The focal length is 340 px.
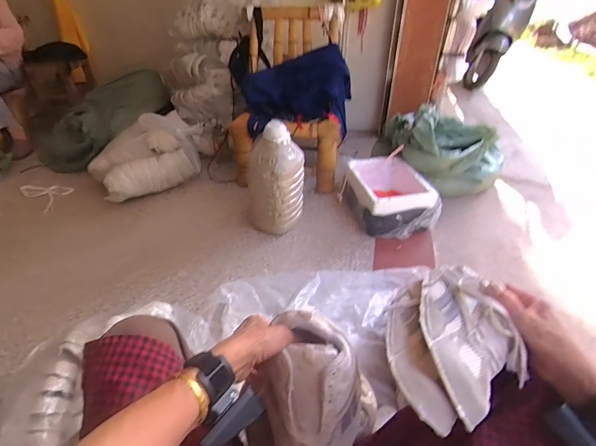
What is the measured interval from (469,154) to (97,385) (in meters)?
1.47

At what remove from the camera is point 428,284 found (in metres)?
0.45

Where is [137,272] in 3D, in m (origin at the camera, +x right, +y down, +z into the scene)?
(-0.543, 0.167, 1.148)

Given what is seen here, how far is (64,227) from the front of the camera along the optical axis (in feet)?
4.43

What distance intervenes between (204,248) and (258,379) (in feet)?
2.67

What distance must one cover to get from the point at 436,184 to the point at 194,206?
1.04 metres

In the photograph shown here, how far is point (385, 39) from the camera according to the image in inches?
66.05

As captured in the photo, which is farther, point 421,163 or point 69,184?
point 69,184

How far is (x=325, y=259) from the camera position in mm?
1174

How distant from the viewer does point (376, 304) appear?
1.02 meters

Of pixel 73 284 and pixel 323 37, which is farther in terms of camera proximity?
pixel 323 37

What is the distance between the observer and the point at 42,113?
6.796 feet

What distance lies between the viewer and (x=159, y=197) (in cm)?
150.4

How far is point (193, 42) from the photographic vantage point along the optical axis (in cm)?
165.3

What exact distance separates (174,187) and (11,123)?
3.589 ft

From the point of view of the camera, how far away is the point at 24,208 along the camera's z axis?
1.44 metres

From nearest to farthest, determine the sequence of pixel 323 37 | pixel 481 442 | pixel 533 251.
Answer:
pixel 481 442, pixel 533 251, pixel 323 37

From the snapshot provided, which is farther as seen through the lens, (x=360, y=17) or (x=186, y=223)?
(x=360, y=17)

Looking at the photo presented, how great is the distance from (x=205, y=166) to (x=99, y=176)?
1.484ft

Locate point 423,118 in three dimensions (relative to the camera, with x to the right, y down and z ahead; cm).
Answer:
(50.4, -42.1, 136.7)

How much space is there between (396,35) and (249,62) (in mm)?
733

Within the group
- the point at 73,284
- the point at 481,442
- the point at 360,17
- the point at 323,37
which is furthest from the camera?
the point at 360,17

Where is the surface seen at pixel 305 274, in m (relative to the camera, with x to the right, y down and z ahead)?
(0.024, 0.172, 1.131)
